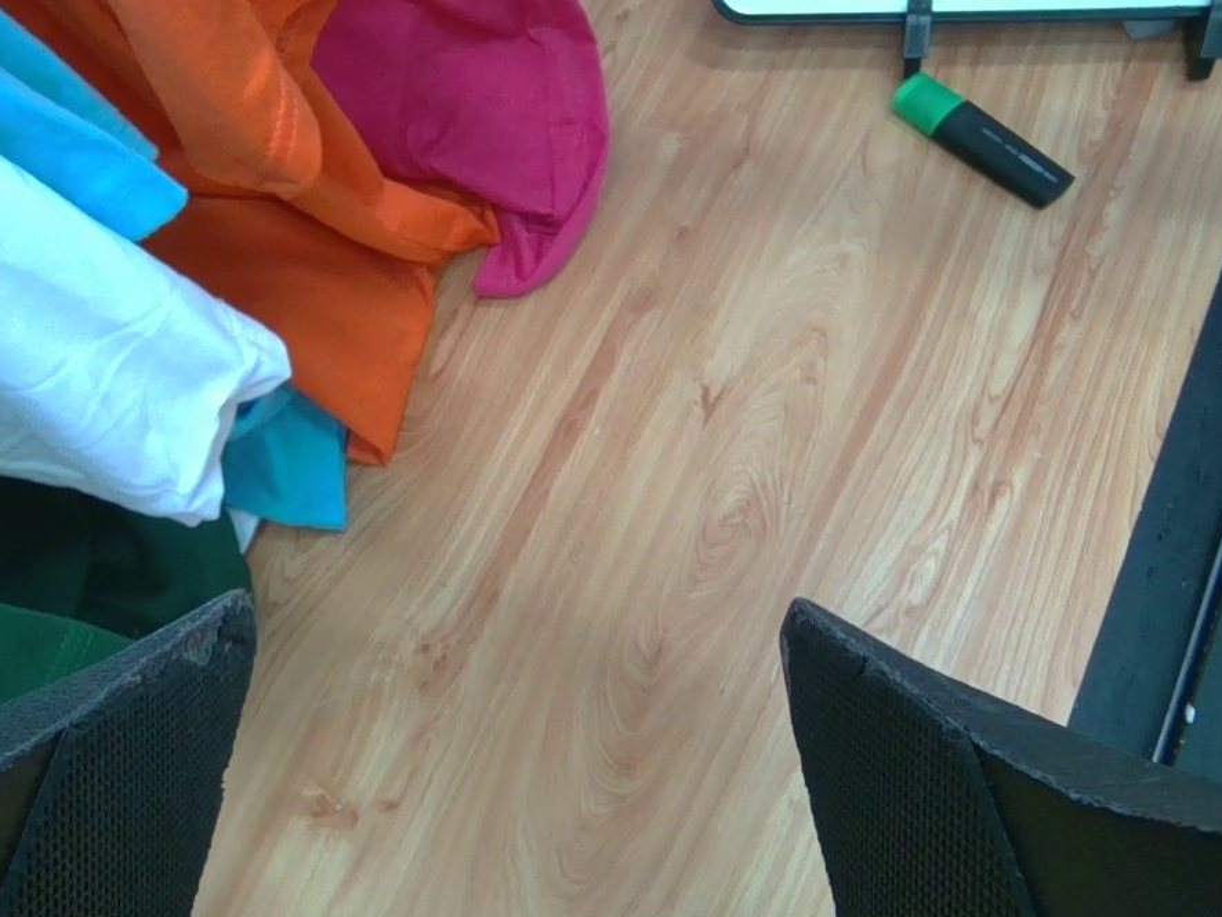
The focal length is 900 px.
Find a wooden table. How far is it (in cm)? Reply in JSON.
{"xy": [518, 808], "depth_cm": 42.0}
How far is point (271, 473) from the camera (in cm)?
47.6
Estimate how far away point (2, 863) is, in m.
0.077
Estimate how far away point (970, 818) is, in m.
0.086
